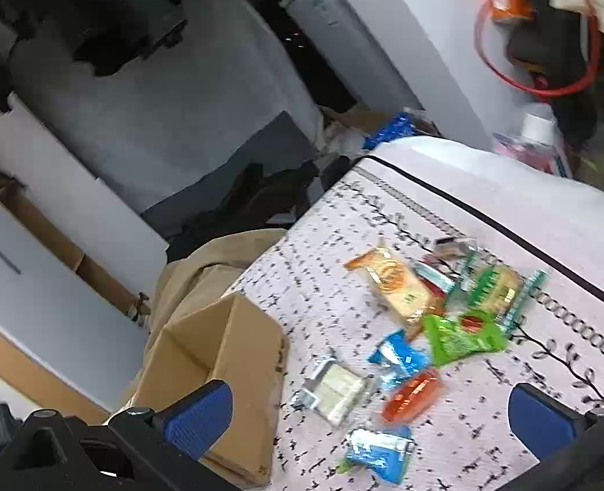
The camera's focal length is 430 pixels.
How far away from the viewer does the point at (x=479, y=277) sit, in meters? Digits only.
0.344
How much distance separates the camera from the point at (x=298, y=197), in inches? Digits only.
65.3
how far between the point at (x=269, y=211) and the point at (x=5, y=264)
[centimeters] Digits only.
101.4
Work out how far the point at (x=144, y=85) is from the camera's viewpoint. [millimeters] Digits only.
1855
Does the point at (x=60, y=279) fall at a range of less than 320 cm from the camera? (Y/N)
Y
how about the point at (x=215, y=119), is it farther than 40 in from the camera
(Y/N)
Y
